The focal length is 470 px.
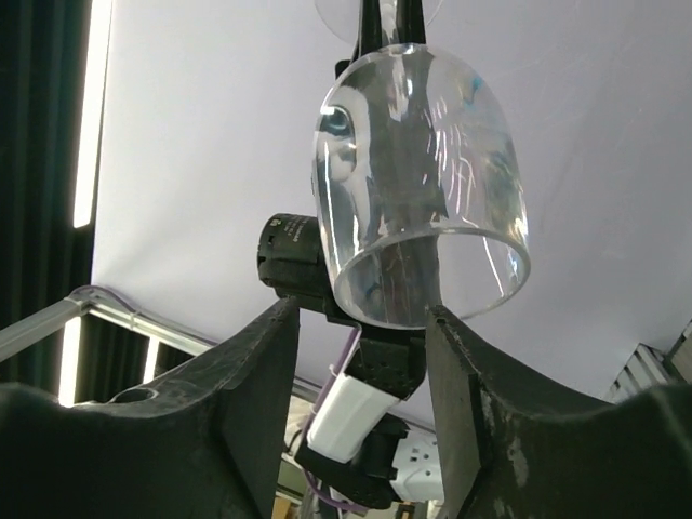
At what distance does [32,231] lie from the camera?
6.969ft

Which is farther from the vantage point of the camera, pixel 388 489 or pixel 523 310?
pixel 523 310

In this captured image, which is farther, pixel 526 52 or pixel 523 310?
pixel 523 310

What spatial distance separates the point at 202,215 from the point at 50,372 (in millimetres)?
2376

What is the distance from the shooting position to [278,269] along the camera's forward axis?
1.084ft

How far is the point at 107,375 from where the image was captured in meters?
3.13

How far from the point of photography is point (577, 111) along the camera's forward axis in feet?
1.97

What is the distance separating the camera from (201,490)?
0.222 ft

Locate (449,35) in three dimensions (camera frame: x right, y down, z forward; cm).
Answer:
(13.7, -29.6, 60.9)

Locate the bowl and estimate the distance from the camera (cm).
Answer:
[417,195], 13.5 cm

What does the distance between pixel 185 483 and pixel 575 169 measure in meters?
0.67

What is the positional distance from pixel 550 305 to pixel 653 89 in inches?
12.72

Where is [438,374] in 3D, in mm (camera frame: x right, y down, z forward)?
(24, 30, 121)

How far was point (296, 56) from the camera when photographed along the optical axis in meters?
0.67

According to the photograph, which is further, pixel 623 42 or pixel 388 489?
pixel 623 42

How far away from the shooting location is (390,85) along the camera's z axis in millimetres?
152

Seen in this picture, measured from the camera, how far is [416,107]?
0.15 m

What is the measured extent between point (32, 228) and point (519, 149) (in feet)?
7.21
